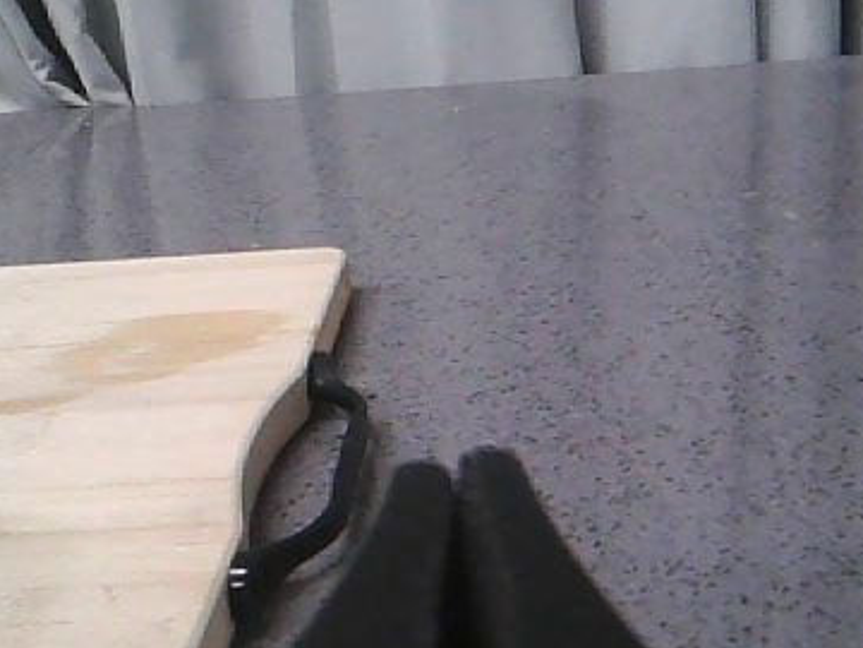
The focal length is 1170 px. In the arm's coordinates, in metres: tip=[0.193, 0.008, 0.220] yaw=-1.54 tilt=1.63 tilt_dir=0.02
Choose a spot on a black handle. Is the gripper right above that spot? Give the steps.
Black handle: pixel (353, 459)
Going straight down, the gripper lands: below the image
Offset right in the image ~ -0.040 m
Offset up in the image ~ 0.179 m
Image right, in the arm's axes = (cos(yaw), sin(yaw)) = (cos(-1.54), sin(-1.54)) = (0.031, -1.000)
Image up, in the arm's axes = (-sin(yaw), cos(yaw)) = (1.000, 0.031)
Move = offset right * image right + offset up * image up = -0.040 * (0.031, -1.000) + 0.179 * (1.000, 0.031) = (0.178, 0.046) m
Goal = tip + move = (0.193, 0.008) + (0.178, 0.046) = (0.371, 0.054) m
Distance to move = sqrt(0.178**2 + 0.046**2) = 0.184 m
Lined up (within 0.02 m)? 0.184 >= 0.02, so no
